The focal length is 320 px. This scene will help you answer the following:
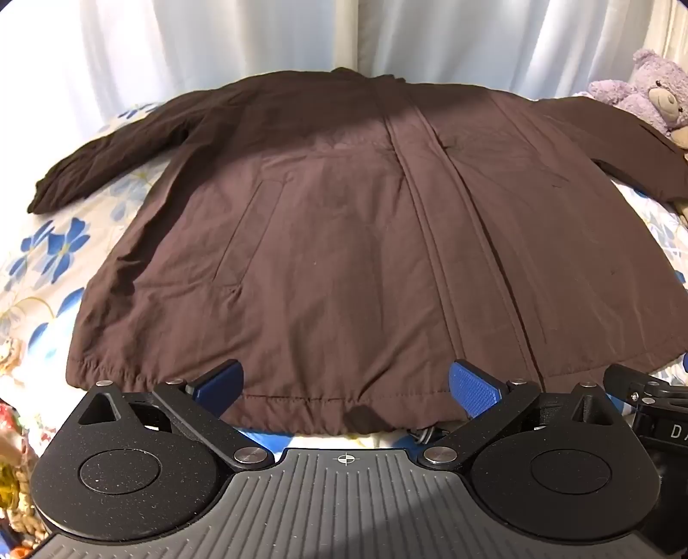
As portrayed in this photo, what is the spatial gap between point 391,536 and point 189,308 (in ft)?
0.755

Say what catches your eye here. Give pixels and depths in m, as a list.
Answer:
- dark brown jacket (344, 241): 0.270 m

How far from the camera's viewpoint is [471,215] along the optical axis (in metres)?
0.291

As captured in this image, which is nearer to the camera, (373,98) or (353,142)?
(353,142)

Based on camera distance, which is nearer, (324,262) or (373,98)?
(324,262)

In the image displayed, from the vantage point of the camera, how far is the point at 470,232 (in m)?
0.278

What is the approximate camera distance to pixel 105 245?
0.302m

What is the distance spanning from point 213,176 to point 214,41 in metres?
0.453

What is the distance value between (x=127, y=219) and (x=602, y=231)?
0.583m

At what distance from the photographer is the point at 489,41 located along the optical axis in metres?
0.490

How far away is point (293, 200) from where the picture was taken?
30.3 cm

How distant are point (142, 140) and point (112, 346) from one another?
32.6 cm

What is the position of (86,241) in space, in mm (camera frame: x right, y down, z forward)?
(-331, -55, 309)

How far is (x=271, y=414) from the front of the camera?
0.189 meters

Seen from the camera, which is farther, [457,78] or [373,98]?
[457,78]

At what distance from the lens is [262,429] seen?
7.28 inches

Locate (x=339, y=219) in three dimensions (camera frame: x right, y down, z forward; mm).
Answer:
(-4, -58, 286)

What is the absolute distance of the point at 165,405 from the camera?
0.249 feet
